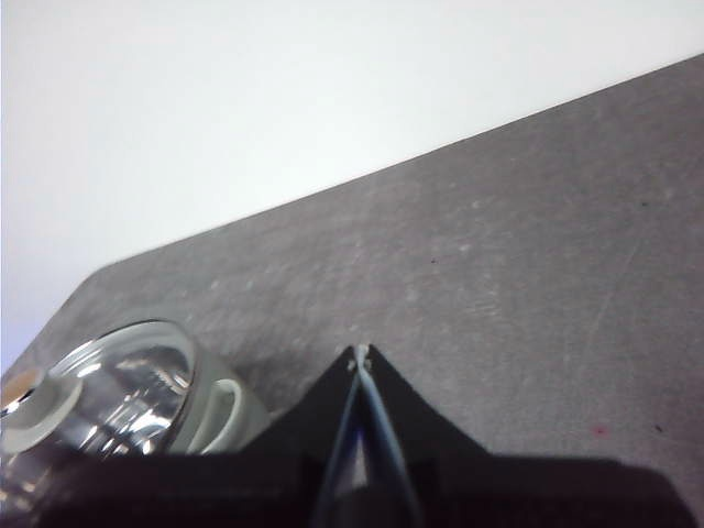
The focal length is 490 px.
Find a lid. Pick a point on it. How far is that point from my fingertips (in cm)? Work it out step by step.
Where the fingertips would meet: at (360, 358), depth ≈ 13.4 cm
Lid: at (111, 398), depth ≈ 48.8 cm
Ahead = object depth - fingertip depth = 48.8 - 13.4 = 35.4 cm
Right of the fingertips ≈ -24.4 cm
Down from the fingertips ≈ 10.8 cm
Straight-line distance = √(ahead² + right² + down²) = √(35.4² + (-24.4)² + 10.8²) = 44.3 cm
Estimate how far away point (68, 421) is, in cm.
36.4
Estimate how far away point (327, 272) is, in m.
0.66
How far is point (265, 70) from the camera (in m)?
0.75
